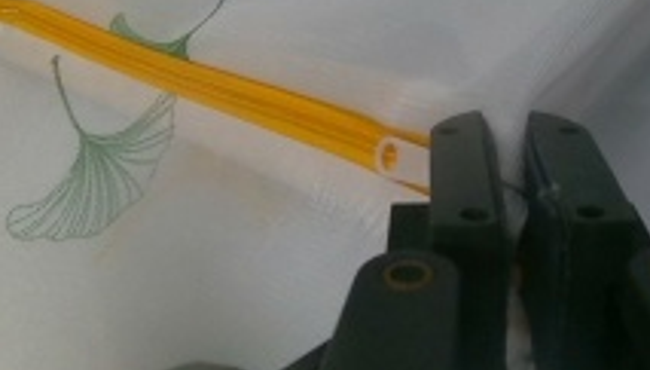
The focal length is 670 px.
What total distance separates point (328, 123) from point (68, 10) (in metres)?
0.12

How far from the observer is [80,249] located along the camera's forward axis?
0.19 metres

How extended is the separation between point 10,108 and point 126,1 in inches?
1.91

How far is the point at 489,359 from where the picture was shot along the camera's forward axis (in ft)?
0.26

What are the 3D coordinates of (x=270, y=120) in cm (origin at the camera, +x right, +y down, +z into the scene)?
(-1.3, -1.6, 17.2)

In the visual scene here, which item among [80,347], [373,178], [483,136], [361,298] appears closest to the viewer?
[361,298]

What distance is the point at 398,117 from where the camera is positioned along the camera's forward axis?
0.15 m

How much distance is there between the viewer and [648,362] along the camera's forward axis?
0.198 feet

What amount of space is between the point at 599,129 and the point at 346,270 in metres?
0.06

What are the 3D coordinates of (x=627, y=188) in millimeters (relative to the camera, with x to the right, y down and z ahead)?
(63, 1, 130)

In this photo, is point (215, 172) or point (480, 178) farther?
point (215, 172)

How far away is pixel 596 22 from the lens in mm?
128

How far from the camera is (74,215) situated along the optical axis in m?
0.19

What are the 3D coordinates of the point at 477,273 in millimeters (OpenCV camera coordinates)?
(18, 10, 76)

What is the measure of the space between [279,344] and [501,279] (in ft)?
0.23

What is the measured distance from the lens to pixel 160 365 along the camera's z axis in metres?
0.15

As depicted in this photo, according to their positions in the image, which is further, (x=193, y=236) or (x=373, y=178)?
(x=193, y=236)

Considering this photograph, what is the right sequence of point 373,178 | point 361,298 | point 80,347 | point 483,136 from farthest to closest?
point 80,347 → point 373,178 → point 483,136 → point 361,298

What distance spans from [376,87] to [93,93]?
0.308 feet

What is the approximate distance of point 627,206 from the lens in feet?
0.24

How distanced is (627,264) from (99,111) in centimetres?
17.1

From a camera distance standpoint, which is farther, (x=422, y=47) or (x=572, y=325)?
(x=422, y=47)

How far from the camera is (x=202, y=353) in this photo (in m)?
0.15
